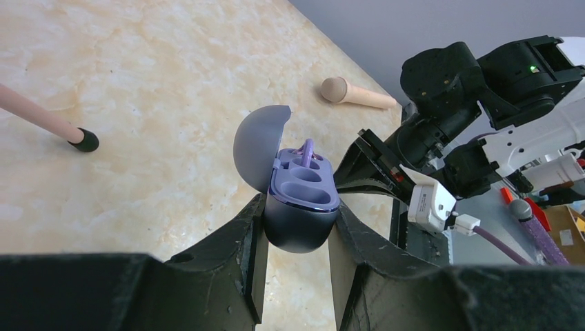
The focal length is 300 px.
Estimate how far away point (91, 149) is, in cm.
28.5
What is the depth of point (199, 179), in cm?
34.5
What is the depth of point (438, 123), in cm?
34.7
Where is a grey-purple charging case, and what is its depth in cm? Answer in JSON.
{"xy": [297, 186], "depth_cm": 11.3}
